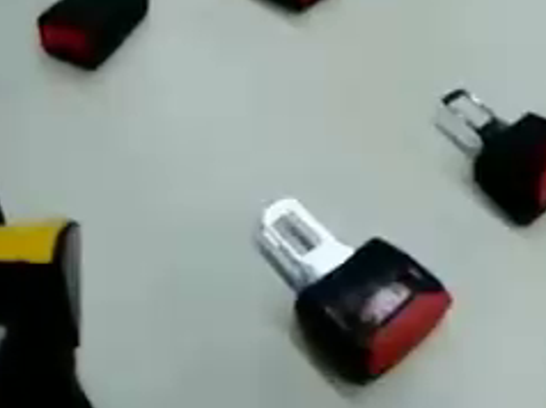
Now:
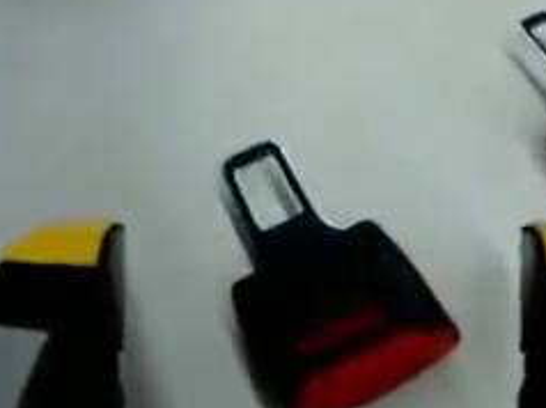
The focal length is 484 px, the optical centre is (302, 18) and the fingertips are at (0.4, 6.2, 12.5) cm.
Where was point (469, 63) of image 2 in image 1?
[402, 131]
